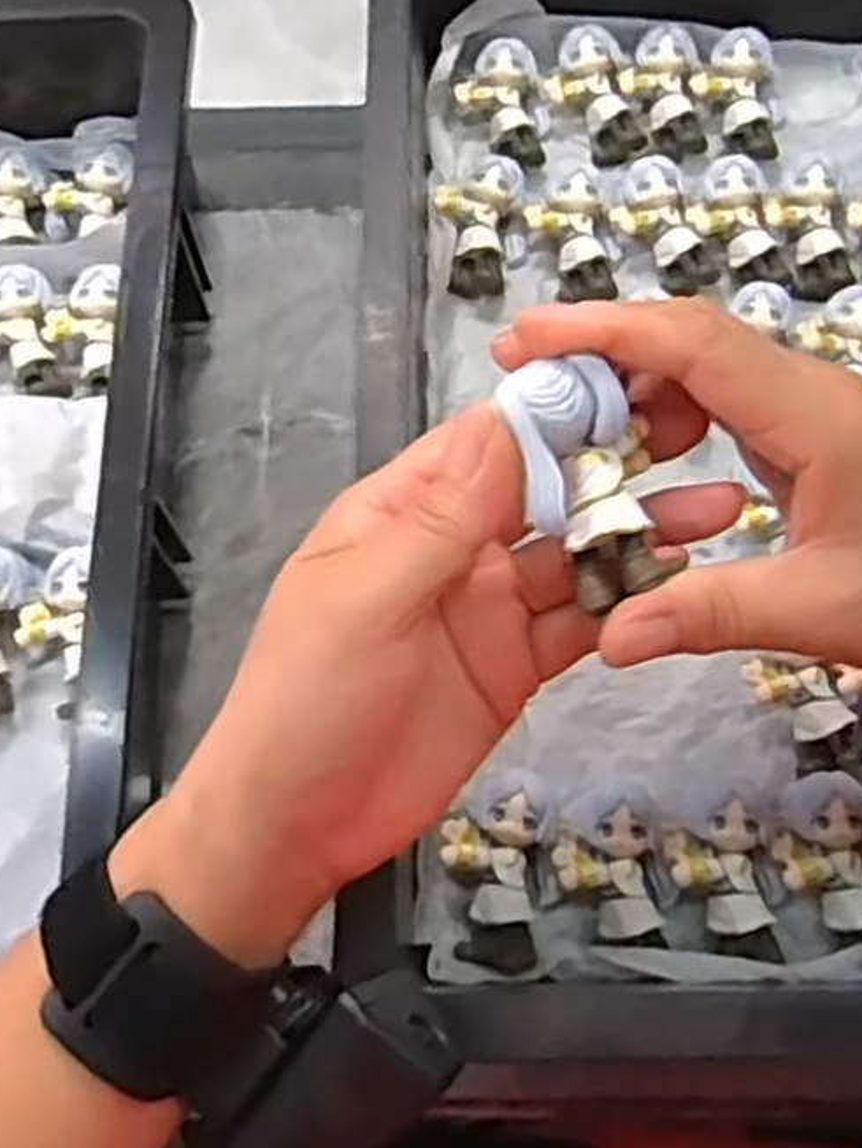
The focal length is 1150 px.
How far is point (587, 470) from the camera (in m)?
0.260
